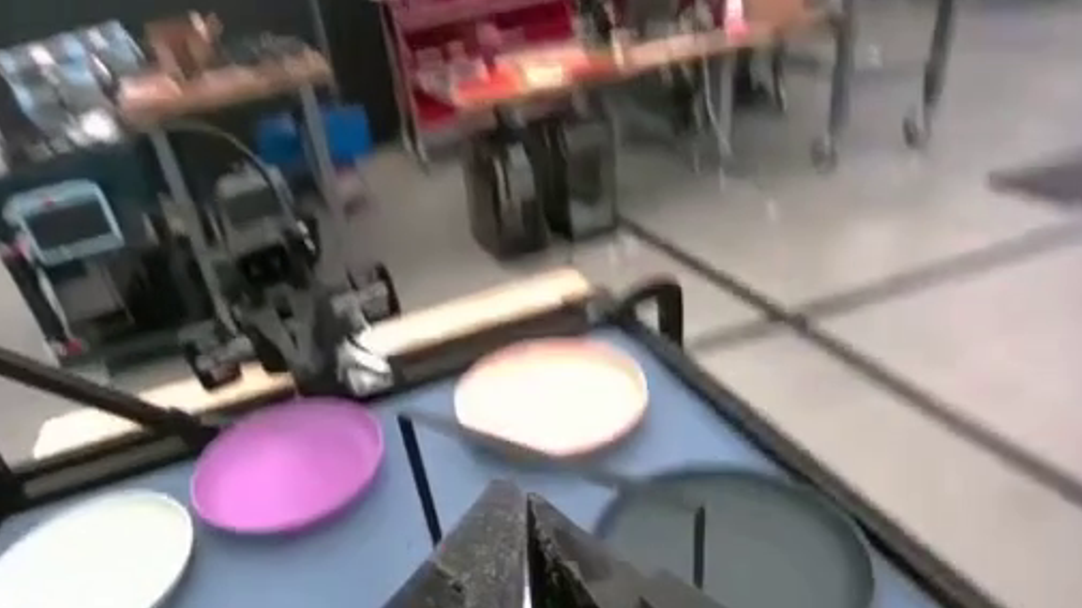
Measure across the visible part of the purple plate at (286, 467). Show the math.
Actual size ≈ 19.0 cm
Edges: (194, 498), (383, 436)
Size in pixels = √((383 − 194)² + (498 − 436)²) = 199 px
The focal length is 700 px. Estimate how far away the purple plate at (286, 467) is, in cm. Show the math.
Distance = focal length × actual size / size in pixels = 700 × 19.0 / 199 = 66.8 cm
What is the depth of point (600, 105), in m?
3.240
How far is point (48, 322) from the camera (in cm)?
268.9
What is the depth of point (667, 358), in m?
0.745
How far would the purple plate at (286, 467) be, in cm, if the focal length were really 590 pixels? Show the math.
Distance = focal length × actual size / size in pixels = 590 × 19.0 / 199 = 56.3 cm
